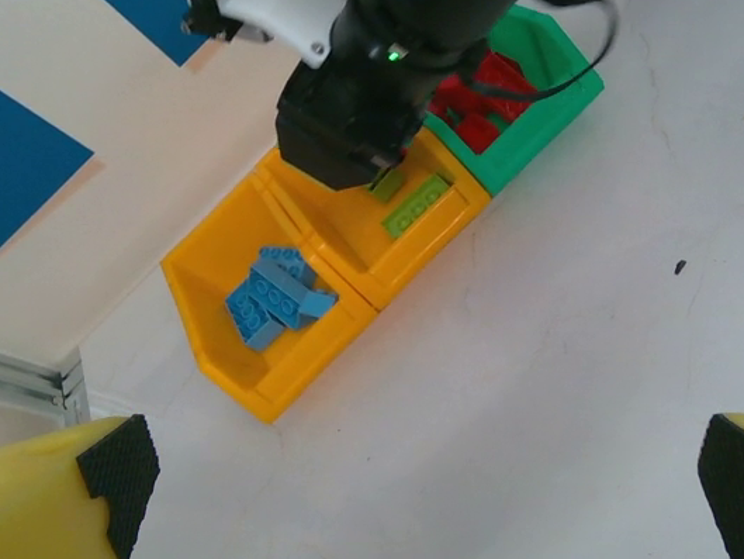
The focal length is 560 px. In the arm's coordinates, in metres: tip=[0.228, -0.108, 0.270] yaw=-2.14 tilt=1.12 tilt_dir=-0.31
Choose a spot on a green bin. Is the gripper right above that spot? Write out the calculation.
Green bin: pixel (561, 104)
Spot straight below the gripper: (660, 556)
Gap right in the picture ≈ 0.007 m (measured in the arm's xy plane; from this camera angle, the point appears left of the landing spot)
Gap up in the picture ≈ 0.289 m
Picture right, in the arm's axes = (cos(yaw), sin(yaw)) = (cos(-2.14), sin(-2.14)) = (-0.539, -0.842)
Picture up, in the arm's axes = (-sin(yaw), cos(yaw)) = (0.842, -0.539)
Move = gap right × picture right + gap up × picture up = 0.007 × (-0.539, -0.842) + 0.289 × (0.842, -0.539) = (0.240, -0.162) m
New position = tip + move = (0.228, -0.108) + (0.240, -0.162) = (0.468, -0.270) m
Length of the move = √(0.240² + (-0.162)²) = 0.290 m
Lined up (within 0.02 m)? 0.290 ≥ 0.02, so no
